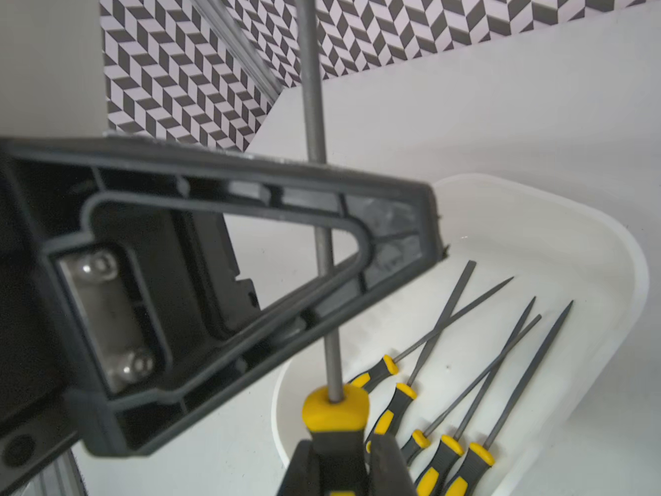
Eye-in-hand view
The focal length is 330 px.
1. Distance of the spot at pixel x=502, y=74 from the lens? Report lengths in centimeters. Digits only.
38.7
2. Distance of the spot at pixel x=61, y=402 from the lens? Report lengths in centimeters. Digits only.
6.8
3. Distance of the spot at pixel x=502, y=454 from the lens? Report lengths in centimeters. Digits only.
21.9
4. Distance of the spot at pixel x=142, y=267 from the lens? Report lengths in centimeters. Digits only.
7.1
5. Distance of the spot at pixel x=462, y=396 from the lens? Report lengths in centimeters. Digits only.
24.4
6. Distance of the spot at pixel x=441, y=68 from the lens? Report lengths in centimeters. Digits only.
44.3
